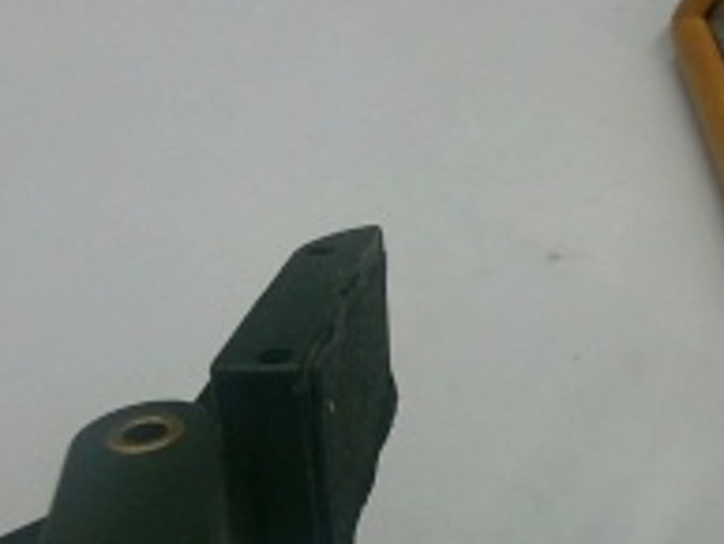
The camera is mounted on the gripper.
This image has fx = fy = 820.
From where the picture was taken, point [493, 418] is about 0.19 m away.
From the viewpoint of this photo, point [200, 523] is 0.07 m away.
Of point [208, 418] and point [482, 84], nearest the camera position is point [208, 418].
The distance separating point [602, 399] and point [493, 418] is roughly 0.03 m.
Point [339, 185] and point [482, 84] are 0.07 m apart.
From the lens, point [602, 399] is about 0.19 m away.
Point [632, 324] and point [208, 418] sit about 0.15 m from each other.
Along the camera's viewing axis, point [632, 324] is 0.21 m out.
